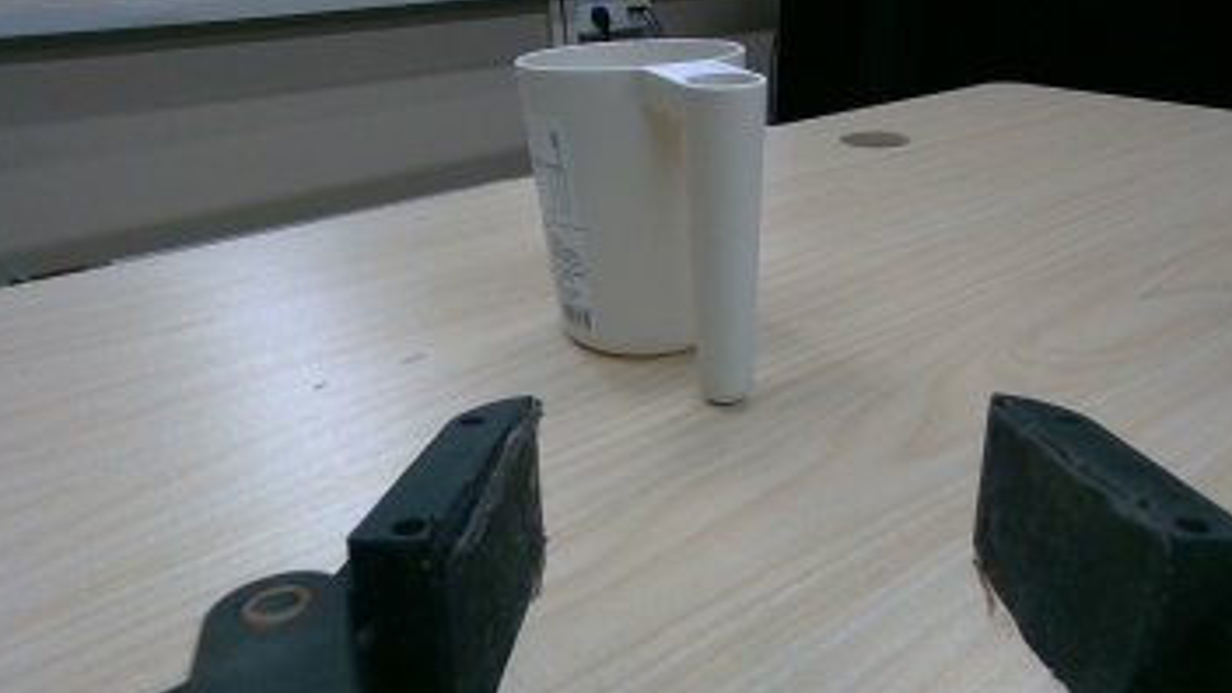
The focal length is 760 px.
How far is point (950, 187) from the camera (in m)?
0.430
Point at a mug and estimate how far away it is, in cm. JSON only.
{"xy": [645, 110], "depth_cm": 22.0}
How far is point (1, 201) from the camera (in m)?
1.157
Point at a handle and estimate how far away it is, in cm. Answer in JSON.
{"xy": [708, 92], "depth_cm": 18.7}
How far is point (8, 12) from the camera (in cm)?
107.6
